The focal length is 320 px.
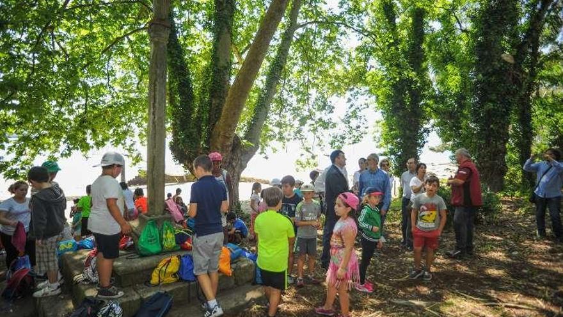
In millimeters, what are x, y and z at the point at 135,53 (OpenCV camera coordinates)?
(-5070, -3655, 11188)

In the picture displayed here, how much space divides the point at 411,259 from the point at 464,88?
39.6ft

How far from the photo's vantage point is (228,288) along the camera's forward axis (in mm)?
4836

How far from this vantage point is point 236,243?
7.41 metres

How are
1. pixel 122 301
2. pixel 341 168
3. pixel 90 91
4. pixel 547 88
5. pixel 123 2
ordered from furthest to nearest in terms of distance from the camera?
pixel 547 88, pixel 90 91, pixel 123 2, pixel 341 168, pixel 122 301

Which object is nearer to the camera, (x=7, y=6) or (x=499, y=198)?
(x=7, y=6)

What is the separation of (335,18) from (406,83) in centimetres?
676

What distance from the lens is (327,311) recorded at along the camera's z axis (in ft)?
13.6

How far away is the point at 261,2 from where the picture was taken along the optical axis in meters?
11.7

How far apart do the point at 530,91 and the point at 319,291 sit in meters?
13.3

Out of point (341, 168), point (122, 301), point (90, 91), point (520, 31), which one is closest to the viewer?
point (122, 301)

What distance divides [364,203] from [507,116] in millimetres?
9689

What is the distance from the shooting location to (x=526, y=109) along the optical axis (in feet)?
43.5

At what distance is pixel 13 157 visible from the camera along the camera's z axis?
8820mm

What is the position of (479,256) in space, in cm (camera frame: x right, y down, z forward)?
(383, 190, 622)

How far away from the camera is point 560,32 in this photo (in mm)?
7539

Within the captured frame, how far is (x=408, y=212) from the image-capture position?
6.98 meters

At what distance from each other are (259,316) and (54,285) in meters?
2.90

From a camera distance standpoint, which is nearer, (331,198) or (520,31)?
(331,198)

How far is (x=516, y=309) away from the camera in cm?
405

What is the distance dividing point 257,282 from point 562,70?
17188 mm

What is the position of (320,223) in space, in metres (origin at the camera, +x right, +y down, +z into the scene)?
(1.23, 2.02, 10.03)

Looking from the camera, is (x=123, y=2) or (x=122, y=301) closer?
(x=122, y=301)
